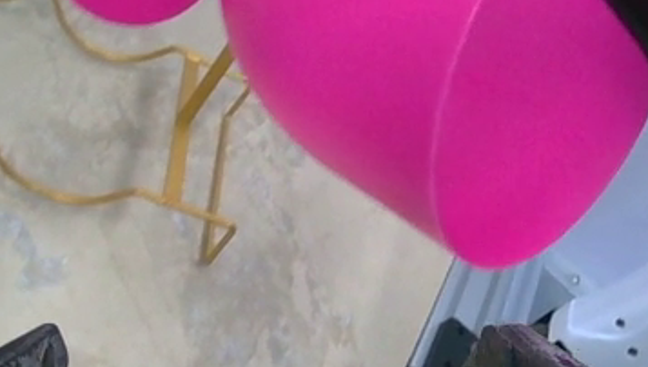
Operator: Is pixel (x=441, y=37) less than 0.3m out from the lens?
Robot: Yes
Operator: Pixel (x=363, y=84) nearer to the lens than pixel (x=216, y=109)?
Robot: Yes
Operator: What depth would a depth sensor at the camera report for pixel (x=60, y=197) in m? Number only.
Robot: 0.510
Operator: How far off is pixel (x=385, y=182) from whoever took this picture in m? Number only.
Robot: 0.149
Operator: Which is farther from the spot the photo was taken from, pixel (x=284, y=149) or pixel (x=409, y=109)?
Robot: pixel (x=284, y=149)
